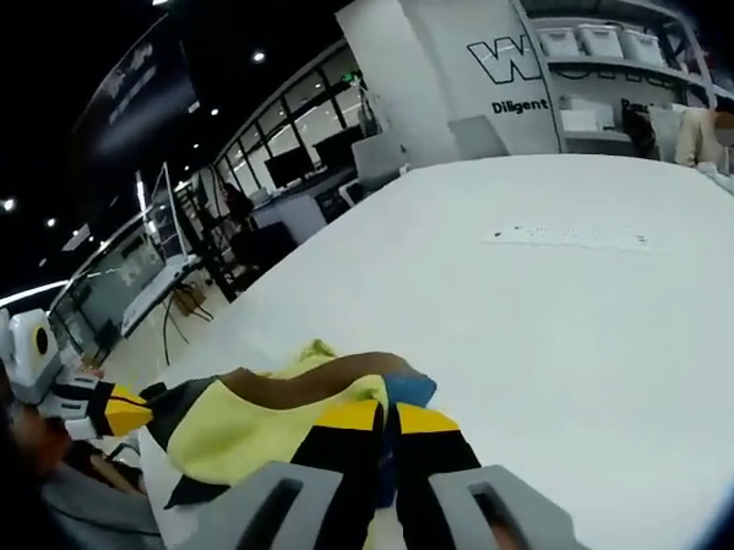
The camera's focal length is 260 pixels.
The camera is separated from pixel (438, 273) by 0.316m.
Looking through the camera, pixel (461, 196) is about 0.528m away.
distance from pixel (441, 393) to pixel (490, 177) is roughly 0.591m
